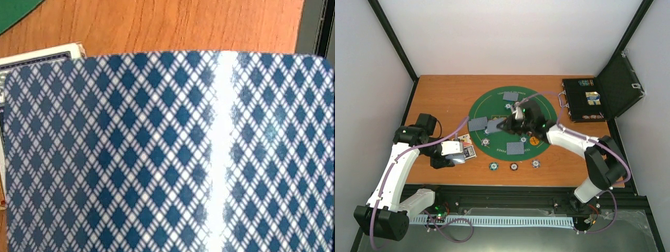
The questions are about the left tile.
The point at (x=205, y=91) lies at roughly 6.0 cm from the camera.
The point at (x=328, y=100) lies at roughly 7.4 cm from the camera.
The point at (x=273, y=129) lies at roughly 6.4 cm from the camera.
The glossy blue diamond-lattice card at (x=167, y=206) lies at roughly 5.9 cm from the camera.
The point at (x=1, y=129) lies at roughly 23.9 cm from the camera.
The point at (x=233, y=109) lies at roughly 6.1 cm from the camera.
